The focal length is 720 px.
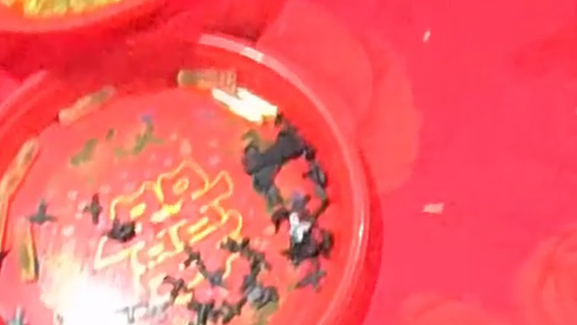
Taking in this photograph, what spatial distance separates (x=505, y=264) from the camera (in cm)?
43.1

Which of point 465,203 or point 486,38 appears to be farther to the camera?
point 486,38

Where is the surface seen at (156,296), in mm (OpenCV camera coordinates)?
(-81, 82, 437)

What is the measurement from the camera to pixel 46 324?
17.18 inches

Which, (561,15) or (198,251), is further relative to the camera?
(561,15)

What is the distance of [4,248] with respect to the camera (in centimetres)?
45.6

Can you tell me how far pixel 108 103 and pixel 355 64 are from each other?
0.17m

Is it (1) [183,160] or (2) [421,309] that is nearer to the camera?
(2) [421,309]

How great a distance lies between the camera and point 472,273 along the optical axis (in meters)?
0.43

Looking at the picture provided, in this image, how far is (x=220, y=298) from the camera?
0.44 m

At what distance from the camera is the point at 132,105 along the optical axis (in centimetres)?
49.8

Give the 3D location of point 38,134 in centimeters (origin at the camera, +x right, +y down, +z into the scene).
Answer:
(-16.6, -1.8, 48.6)

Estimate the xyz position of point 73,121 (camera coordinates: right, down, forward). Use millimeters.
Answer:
(-144, -27, 494)

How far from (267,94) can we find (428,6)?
0.14 metres

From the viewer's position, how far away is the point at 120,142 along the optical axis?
1.604 feet

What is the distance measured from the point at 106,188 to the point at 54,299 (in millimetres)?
77

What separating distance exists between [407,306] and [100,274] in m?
0.19

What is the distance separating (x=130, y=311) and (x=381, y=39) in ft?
0.83

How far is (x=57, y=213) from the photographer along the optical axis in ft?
1.54

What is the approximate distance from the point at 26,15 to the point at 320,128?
0.23 metres

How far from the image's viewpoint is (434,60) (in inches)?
19.81
